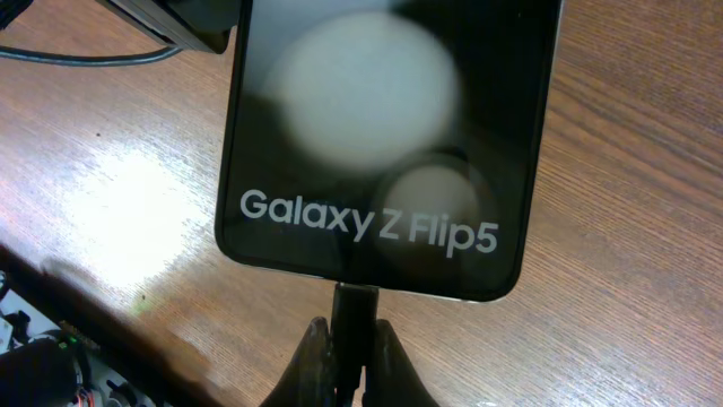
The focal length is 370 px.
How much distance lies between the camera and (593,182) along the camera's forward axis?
0.734 feet

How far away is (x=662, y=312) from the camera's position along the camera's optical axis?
0.722 feet

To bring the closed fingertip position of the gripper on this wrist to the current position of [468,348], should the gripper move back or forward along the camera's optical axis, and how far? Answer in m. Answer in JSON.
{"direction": "forward", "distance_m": 0.159}

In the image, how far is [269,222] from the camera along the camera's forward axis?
0.270 feet

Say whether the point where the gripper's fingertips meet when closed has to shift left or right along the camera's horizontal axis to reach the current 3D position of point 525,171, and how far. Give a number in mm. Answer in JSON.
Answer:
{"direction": "right", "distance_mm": 36}

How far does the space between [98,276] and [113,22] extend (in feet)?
0.752

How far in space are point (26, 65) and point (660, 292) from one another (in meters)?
0.543

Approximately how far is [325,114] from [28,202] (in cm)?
42.4

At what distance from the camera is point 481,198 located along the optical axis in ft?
0.258

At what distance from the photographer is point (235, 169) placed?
8.3 cm

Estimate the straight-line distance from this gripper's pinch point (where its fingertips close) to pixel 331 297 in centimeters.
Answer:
18.9

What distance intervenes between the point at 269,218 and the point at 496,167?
2.00 inches

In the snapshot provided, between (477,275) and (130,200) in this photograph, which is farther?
(130,200)

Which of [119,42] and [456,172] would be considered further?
[119,42]

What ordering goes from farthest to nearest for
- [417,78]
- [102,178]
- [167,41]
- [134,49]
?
1. [102,178]
2. [134,49]
3. [167,41]
4. [417,78]

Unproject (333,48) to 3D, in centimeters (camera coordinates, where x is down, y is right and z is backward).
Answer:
(-3.4, -0.5, -8.0)

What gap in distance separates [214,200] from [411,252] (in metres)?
0.255

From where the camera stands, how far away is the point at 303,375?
0.209ft

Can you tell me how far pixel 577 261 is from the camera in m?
0.230

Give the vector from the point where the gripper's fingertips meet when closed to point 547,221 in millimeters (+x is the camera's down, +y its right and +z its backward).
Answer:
(-23, 121, -138)

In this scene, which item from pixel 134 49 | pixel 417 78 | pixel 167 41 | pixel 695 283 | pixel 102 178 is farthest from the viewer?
pixel 102 178

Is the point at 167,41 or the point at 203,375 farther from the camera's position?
the point at 203,375

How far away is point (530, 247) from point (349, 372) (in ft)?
0.628

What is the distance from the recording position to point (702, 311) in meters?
0.214

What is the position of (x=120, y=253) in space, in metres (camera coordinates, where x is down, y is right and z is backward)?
(0.047, -0.218, -0.333)

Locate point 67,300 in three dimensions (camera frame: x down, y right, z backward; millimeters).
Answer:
(97, -287, -358)

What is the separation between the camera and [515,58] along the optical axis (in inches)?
3.03
